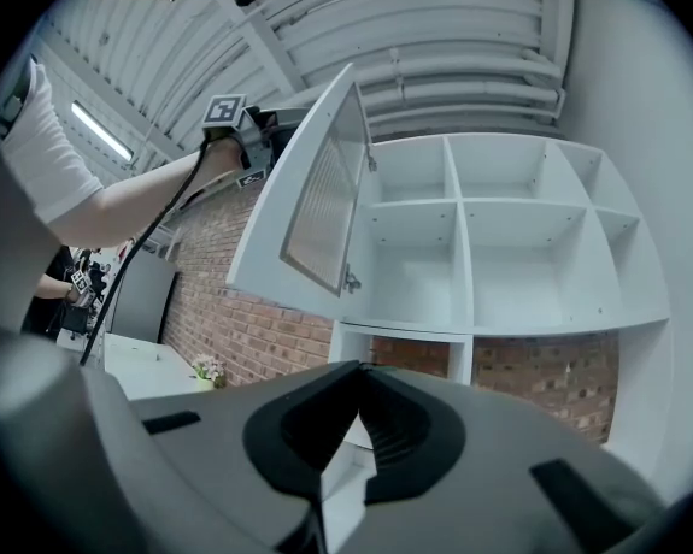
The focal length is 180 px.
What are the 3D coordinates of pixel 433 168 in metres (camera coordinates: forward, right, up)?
(0.624, 0.349, 0.445)

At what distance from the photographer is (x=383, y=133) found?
1.101 metres

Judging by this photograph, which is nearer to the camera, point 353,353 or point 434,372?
point 353,353

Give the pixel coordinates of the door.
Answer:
(316, 198)

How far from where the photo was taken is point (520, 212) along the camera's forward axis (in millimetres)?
358

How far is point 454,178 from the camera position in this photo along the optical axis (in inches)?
16.21

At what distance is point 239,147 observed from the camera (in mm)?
237

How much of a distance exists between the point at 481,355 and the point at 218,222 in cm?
217.1

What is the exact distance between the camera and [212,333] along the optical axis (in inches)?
42.24

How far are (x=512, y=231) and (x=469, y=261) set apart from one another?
0.314 metres

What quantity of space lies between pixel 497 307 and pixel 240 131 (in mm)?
782

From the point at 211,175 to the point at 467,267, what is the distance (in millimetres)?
511

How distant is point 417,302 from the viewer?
0.589m

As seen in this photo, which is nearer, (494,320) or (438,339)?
(438,339)

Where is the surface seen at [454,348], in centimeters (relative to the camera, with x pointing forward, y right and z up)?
(41.5, 28.2, -19.1)

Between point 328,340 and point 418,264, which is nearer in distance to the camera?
point 418,264

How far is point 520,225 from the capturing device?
403mm

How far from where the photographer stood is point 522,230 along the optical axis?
1.375ft
